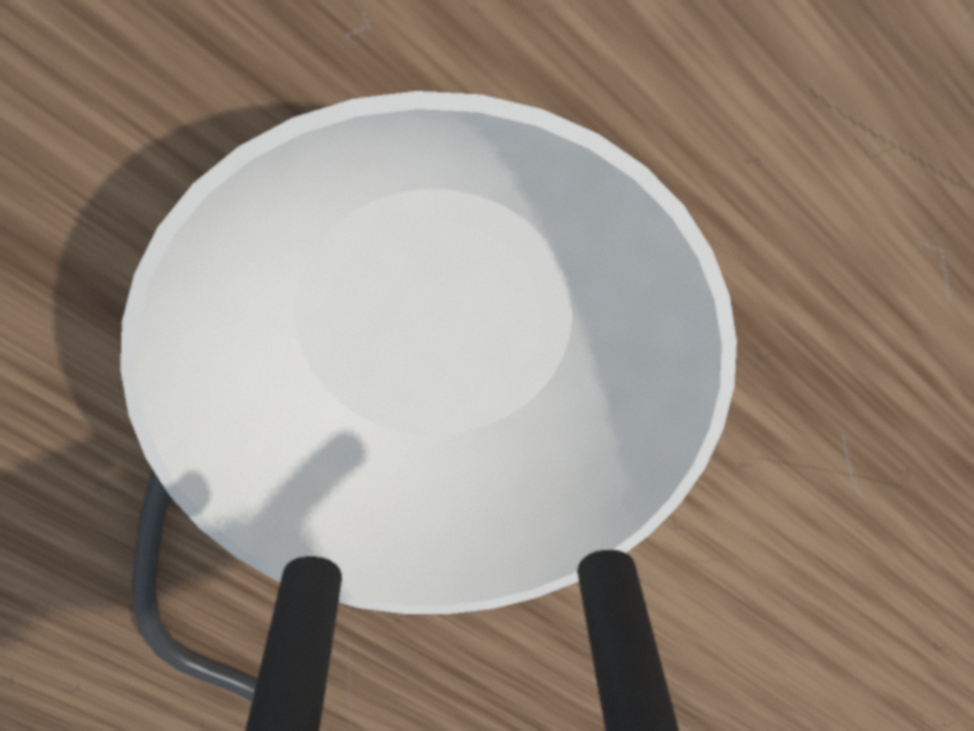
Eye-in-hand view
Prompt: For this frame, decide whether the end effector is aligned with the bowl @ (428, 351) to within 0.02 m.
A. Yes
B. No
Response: A

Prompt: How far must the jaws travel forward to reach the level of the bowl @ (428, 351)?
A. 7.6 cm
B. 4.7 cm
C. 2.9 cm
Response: A

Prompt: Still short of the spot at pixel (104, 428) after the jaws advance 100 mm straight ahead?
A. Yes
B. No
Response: B

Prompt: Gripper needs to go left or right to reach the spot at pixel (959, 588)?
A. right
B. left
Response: A

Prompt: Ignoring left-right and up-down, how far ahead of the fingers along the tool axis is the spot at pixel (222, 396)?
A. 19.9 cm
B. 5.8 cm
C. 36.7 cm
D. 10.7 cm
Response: B

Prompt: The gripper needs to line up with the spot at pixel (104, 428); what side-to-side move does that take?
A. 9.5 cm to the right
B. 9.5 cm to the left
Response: B

